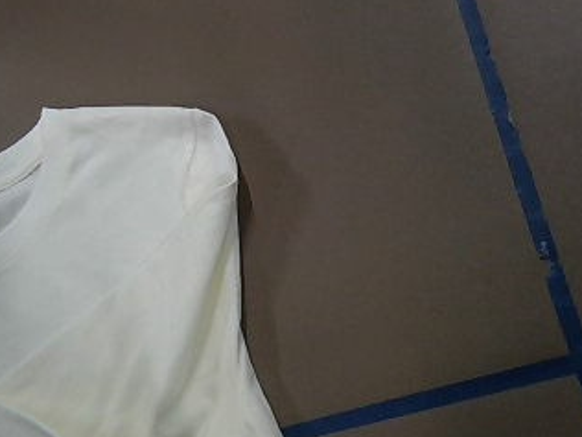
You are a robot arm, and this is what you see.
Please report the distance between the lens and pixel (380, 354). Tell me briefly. Roughly 0.482 m.
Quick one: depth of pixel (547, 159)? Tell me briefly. Its depth is about 0.459 m.
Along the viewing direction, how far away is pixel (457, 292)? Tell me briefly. Depth: 0.469 m.
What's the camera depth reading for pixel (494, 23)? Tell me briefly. 0.483 m from the camera.
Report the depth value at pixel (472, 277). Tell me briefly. Pixel (472, 277) sits about 0.467 m away.
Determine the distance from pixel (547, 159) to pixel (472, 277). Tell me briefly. The distance is about 0.075 m.
